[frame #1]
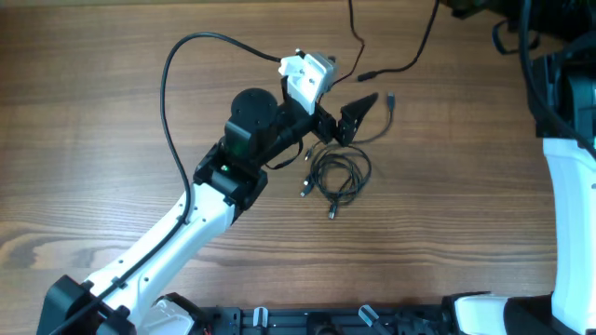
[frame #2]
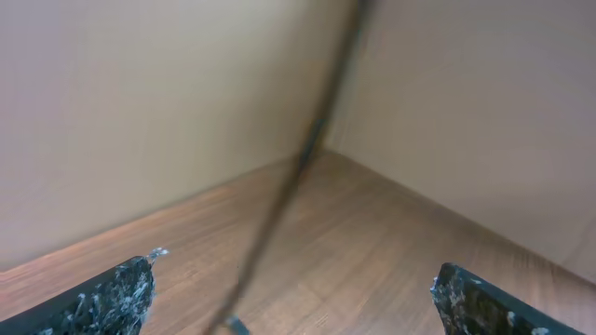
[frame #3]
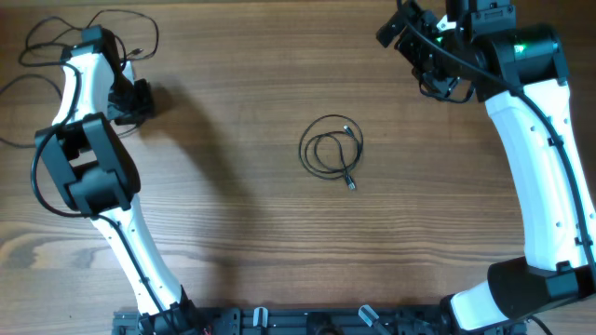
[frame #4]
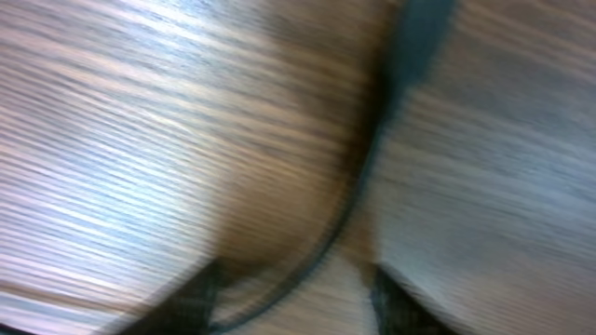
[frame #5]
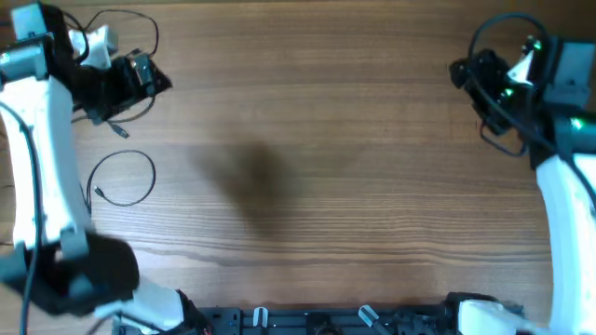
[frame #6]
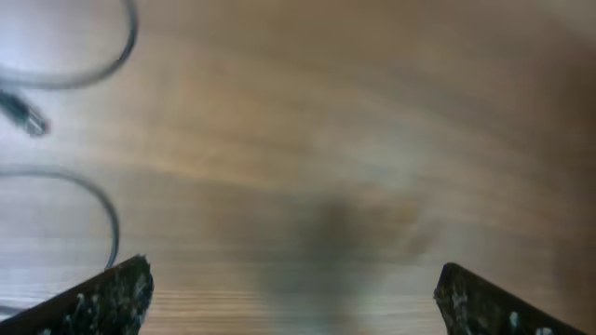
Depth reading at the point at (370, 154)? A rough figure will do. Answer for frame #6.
approximately 392 mm
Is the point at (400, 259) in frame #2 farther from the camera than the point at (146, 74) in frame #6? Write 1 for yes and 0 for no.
1
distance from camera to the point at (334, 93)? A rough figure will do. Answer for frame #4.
approximately 75 mm
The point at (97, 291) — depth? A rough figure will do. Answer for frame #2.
approximately 70 mm
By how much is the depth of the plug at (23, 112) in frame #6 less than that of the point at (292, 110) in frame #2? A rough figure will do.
523 mm
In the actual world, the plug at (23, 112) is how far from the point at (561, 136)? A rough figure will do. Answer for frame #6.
approximately 807 mm
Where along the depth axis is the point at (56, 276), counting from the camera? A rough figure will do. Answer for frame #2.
approximately 419 mm
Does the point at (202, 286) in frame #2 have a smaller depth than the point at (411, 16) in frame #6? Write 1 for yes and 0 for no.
0
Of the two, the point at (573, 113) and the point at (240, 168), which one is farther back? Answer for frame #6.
the point at (573, 113)
